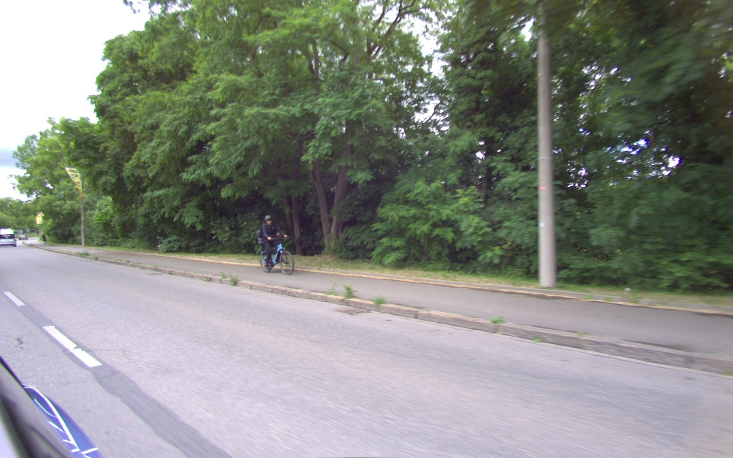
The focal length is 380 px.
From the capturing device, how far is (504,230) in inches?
382

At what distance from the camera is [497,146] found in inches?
502

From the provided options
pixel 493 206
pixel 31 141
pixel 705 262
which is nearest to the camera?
pixel 705 262

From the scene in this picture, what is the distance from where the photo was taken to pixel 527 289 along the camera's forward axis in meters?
7.65

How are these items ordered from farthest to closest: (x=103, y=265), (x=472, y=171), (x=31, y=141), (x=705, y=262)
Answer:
(x=31, y=141) > (x=103, y=265) > (x=472, y=171) > (x=705, y=262)

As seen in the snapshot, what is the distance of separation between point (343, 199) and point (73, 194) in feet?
142

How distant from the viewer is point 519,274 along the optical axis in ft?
31.6

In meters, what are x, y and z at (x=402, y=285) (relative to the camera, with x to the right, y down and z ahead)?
(1.02, 1.35, 9.18)

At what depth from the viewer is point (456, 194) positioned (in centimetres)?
1145

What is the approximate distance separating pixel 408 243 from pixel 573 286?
4665mm

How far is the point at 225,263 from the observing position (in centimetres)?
1633

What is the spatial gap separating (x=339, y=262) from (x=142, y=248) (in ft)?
73.8

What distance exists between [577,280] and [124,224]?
3190 cm

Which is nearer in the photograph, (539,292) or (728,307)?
(728,307)

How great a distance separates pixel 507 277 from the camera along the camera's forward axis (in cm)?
957

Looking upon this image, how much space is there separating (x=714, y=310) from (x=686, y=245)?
2061mm

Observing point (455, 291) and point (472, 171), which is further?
point (472, 171)

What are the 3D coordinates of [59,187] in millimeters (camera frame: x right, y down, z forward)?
(-33881, -4381, 42840)

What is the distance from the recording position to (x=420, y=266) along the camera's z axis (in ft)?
37.5

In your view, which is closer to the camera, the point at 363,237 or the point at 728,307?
the point at 728,307

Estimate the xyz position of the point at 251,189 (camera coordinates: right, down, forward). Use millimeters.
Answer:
(-4553, -1567, 15920)

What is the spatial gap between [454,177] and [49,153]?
5391cm

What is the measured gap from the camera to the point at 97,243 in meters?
35.5
